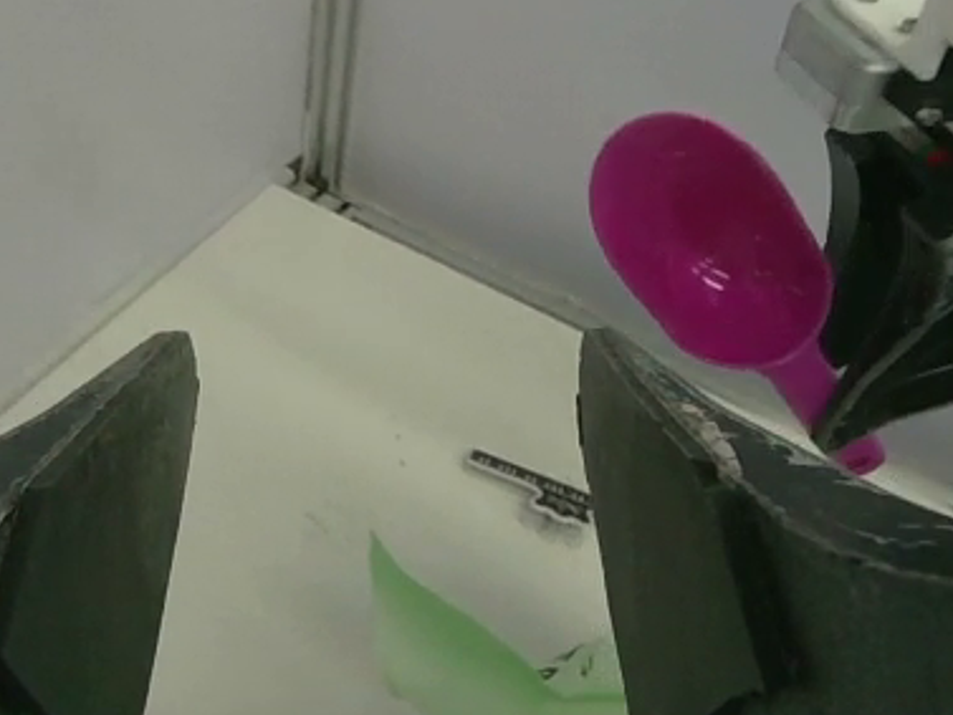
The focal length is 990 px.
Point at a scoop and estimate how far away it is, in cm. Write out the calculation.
Pixel: (704, 236)
Edges: (659, 322), (797, 211)
Size in the image = √((797 - 659)² + (322 - 211)²) = 177 px
Real size ≈ 5.6 cm
Depth = focal length · real size / size in the image = 990 · 5.6 / 177 = 31.3 cm
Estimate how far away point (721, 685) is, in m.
0.084
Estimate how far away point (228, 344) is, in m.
0.770
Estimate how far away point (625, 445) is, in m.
0.117
